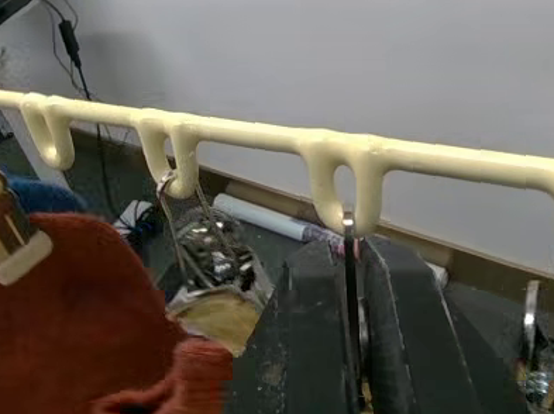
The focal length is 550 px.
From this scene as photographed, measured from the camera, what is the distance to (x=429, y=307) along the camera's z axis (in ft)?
0.24

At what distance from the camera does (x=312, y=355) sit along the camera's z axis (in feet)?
0.22

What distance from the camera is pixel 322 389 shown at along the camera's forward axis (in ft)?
0.21

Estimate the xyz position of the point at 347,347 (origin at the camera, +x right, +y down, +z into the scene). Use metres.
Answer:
(0.009, 0.017, 0.068)

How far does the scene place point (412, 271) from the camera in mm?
82

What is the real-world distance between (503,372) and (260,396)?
3.0 cm

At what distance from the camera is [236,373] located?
70 millimetres

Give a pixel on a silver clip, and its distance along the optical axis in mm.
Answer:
(350, 233), 102 mm

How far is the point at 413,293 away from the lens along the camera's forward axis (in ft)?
0.25

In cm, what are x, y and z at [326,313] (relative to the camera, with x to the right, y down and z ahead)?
(0.7, 1.4, 7.3)

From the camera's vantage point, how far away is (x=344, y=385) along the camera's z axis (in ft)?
0.21

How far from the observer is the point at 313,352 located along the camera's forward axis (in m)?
0.07
